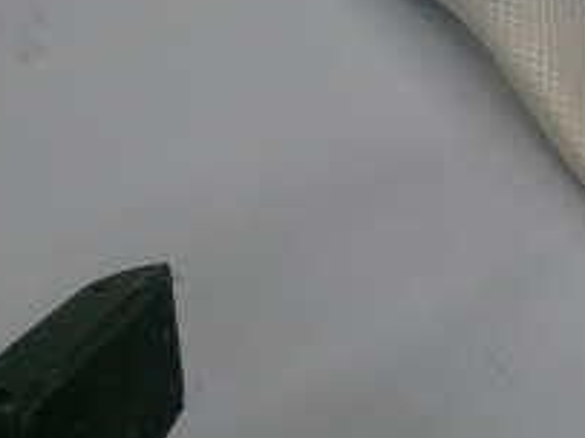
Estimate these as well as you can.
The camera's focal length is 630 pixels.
Which is closer to the camera if you compare point (329, 214) and point (272, 18)?
Answer: Point (329, 214) is in front.
Give me the difference in range between point (157, 24) and point (410, 384), the first being farther. A rough figure will do.
Answer: Looks like 11 centimetres.
What's the z-distance of point (229, 33) from the camera? A rough figure will do.
Answer: The camera is 26 centimetres from point (229, 33).
Which of point (376, 410) and point (301, 90) is at the front, depth-wise?
Answer: That would be point (376, 410).
What's the distance between point (157, 24) and point (272, 18)? A rough figure will do.
Answer: Around 5 centimetres, point to point.
What distance is there between point (229, 33) and point (329, 214)? A rough figure will do.
Answer: Best guess: 10 centimetres.
